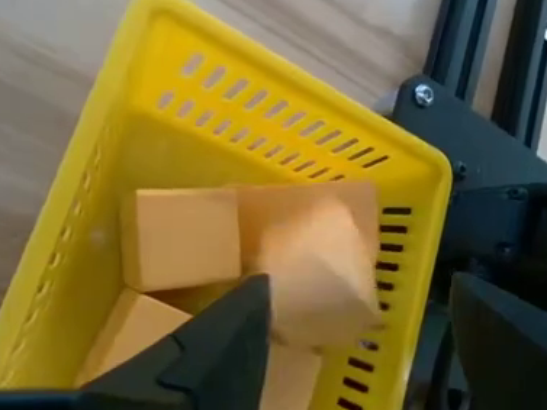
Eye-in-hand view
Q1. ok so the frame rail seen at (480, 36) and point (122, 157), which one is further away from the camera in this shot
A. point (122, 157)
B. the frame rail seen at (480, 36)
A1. B

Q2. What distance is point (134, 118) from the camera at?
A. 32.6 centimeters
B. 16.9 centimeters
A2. B

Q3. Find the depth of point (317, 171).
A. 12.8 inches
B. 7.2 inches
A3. B

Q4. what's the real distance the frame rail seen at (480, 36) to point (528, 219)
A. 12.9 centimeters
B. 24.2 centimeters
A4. A

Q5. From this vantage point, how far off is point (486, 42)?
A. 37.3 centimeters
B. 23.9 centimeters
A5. B

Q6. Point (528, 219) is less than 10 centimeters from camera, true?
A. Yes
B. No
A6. B

